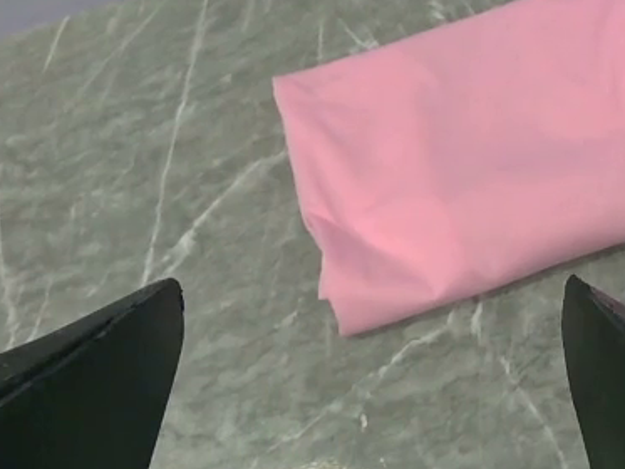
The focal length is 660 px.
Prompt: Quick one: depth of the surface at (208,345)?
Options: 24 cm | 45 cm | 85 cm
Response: 45 cm

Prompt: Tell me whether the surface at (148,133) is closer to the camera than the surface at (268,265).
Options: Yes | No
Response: No

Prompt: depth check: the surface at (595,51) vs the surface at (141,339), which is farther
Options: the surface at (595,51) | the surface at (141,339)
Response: the surface at (595,51)

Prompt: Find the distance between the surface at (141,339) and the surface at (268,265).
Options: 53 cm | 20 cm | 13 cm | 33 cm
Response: 33 cm

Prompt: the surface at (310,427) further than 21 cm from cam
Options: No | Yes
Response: Yes

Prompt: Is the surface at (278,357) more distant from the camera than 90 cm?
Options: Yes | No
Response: No

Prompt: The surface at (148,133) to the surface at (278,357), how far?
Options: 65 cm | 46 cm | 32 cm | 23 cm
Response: 23 cm

